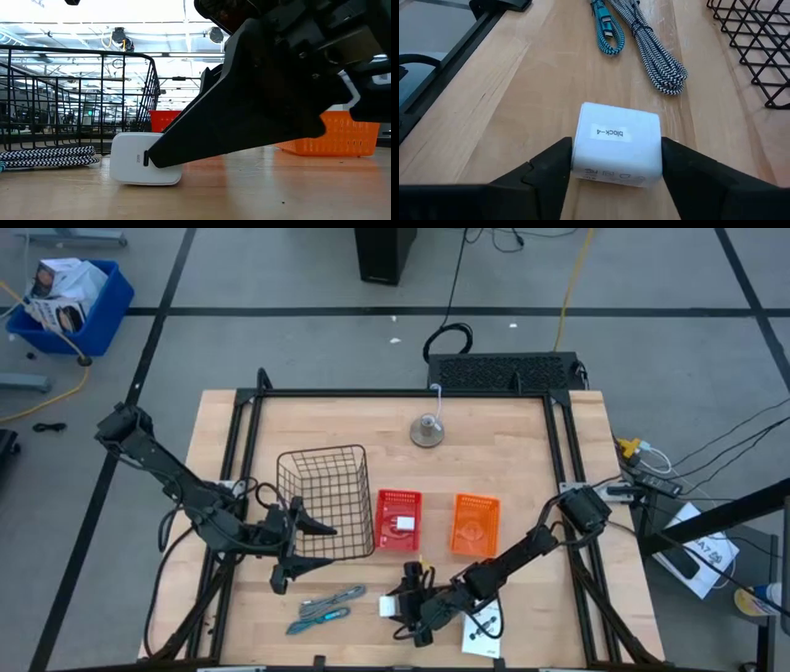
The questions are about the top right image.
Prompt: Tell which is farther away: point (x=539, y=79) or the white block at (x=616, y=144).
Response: point (x=539, y=79)

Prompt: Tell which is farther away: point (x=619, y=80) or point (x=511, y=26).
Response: point (x=511, y=26)

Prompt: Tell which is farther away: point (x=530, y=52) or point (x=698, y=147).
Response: point (x=530, y=52)

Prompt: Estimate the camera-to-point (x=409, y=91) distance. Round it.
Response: about 14 cm

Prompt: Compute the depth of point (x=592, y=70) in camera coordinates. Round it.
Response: about 17 cm

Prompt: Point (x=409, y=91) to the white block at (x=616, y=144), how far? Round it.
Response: about 15 cm

